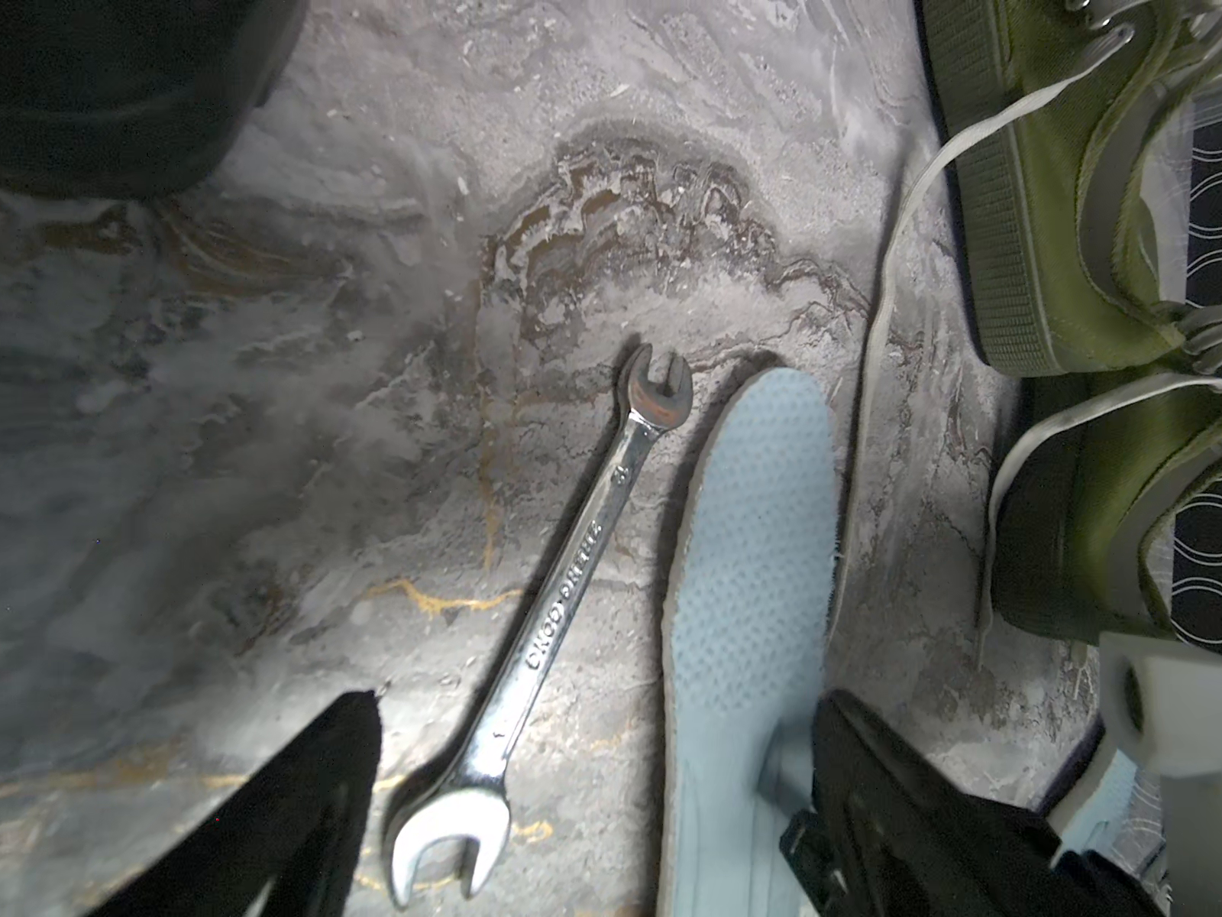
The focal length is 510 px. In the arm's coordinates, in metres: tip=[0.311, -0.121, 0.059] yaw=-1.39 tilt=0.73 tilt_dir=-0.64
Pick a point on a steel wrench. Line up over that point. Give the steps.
Steel wrench: at (460, 807)
Going straight down, the gripper lands at: (496, 638)
Offset right in the picture ≈ -0.011 m
Offset up in the picture ≈ -0.037 m
Picture right, in the arm's axes = (cos(yaw), sin(yaw)) = (cos(-1.39), sin(-1.39)) = (0.180, -0.984)
Picture up, in the arm's axes = (-sin(yaw), cos(yaw)) = (0.984, 0.180)
Move = offset right · picture right + offset up · picture up = -0.011 · (0.180, -0.984) + (-0.037) · (0.984, 0.180) = (-0.038, 0.004) m
Target = tip + move = (0.311, -0.121) + (-0.038, 0.004) = (0.273, -0.117) m
Distance to move = √((-0.038)² + 0.004²) = 0.038 m
Lined up before the move (within 0.02 m)? 0.038 ≥ 0.02, so no
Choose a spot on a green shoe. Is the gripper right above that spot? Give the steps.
Green shoe: at (1055, 218)
Going straight down, the gripper lands at: (496, 638)
Offset right in the picture ≈ 0.253 m
Offset up in the picture ≈ 0.144 m
Picture right, in the arm's axes = (cos(yaw), sin(yaw)) = (cos(-1.39), sin(-1.39)) = (0.180, -0.984)
Picture up, in the arm's axes = (-sin(yaw), cos(yaw)) = (0.984, 0.180)
Move = offset right · picture right + offset up · picture up = 0.253 · (0.180, -0.984) + 0.144 · (0.984, 0.180) = (0.187, -0.223) m
Target = tip + move = (0.311, -0.121) + (0.187, -0.223) = (0.498, -0.344) m
Distance to move = √(0.187² + (-0.223)²) = 0.291 m
Lined up (within 0.02 m)? 0.291 ≥ 0.02, so no
